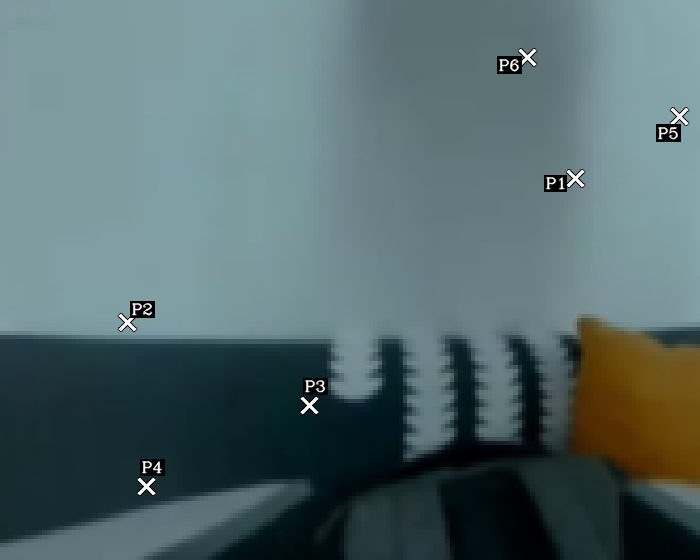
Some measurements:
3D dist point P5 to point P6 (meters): 0.209
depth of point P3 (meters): 0.345
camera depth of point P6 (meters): 0.334
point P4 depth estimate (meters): 0.342
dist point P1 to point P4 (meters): 0.505
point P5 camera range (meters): 0.343
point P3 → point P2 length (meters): 0.194
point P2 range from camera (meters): 0.389
